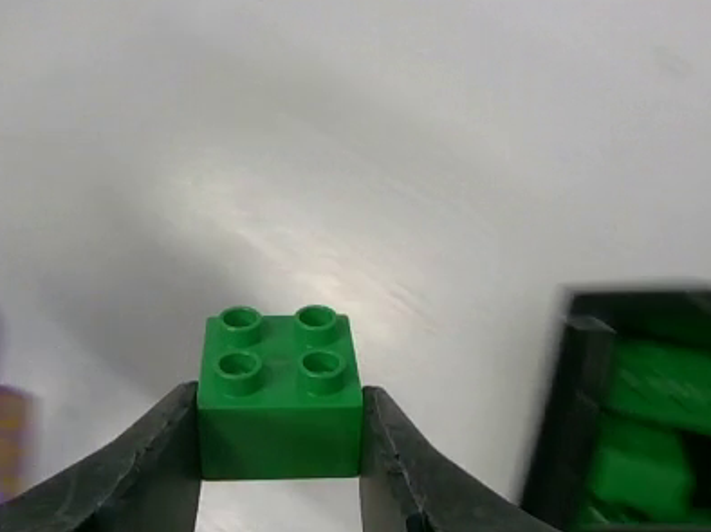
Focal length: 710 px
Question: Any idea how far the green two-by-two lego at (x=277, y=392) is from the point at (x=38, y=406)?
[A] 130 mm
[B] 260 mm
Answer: B

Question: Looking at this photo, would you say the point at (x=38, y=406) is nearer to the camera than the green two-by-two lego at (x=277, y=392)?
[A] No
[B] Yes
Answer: A

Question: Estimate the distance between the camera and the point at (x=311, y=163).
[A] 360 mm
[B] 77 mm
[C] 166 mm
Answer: A

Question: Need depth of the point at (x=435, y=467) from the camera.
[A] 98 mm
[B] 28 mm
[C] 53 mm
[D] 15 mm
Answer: A

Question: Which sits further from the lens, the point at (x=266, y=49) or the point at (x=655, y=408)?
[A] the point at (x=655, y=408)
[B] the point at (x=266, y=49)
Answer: B

